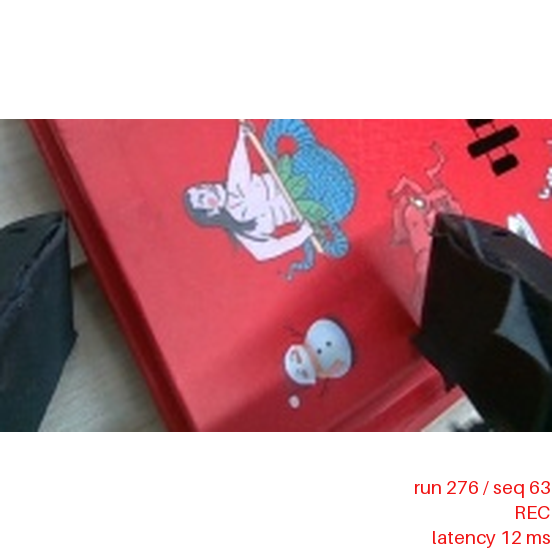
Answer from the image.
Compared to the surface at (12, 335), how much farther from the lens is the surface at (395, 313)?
About 36 mm.
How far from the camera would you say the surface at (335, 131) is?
About 103 mm.
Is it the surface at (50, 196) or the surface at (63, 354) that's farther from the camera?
The surface at (50, 196).
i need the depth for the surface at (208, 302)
About 85 mm.
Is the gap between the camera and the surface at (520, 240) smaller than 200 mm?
Yes.
